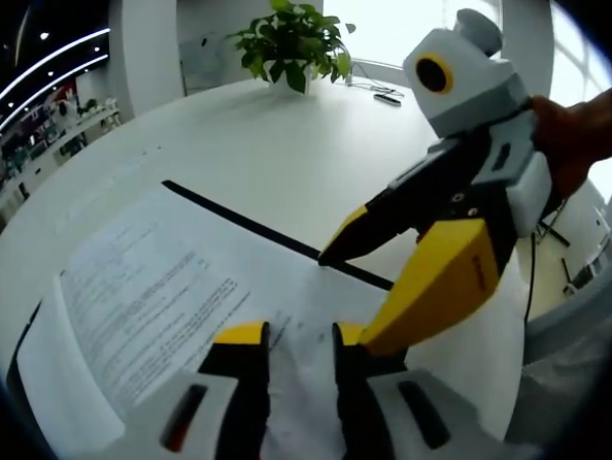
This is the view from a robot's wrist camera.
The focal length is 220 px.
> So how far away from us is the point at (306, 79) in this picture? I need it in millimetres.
~515mm.
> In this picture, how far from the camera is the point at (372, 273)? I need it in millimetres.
~160mm.
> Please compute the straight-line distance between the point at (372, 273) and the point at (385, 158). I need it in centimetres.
~21.0cm.
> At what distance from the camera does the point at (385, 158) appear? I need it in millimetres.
~299mm.
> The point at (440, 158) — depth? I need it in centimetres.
~10.7cm.
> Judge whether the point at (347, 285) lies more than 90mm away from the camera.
Yes.
